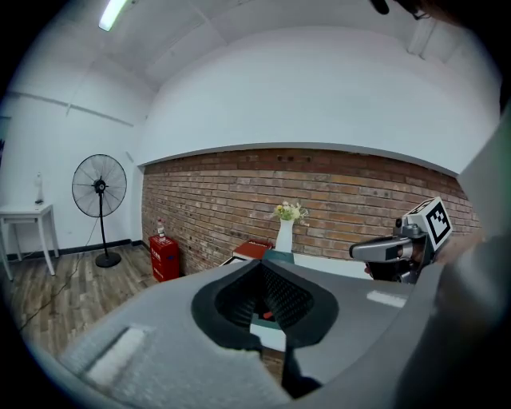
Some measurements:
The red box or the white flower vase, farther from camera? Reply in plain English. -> That would be the red box.
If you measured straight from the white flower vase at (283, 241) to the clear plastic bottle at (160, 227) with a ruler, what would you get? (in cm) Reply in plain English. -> About 123.0 centimetres apart.
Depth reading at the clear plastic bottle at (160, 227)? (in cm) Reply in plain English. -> Its depth is about 104.8 centimetres.
